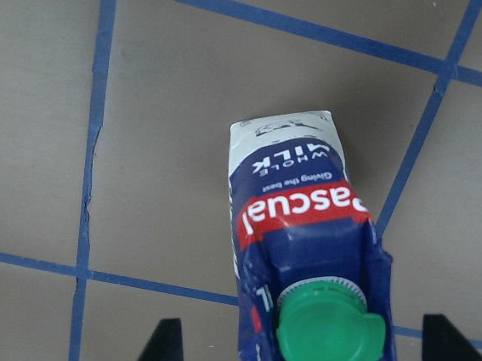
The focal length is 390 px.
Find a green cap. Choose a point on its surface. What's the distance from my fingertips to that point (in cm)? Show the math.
Where the fingertips would meet: pixel (300, 327), depth ≈ 16.0 cm
Green cap: pixel (328, 335), depth ≈ 12.7 cm
Ahead = object depth - fingertip depth = 12.7 - 16.0 = -3.3 cm
Right of the fingertips ≈ 0.7 cm
Down from the fingertips ≈ -1.0 cm
Distance = sqrt(ahead^2 + right^2 + down^2) = sqrt((-3.3)^2 + 0.7^2 + (-1.0)^2) = 3.5 cm
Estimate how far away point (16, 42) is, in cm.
26.6
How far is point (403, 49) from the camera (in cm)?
27.5
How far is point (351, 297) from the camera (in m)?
0.130
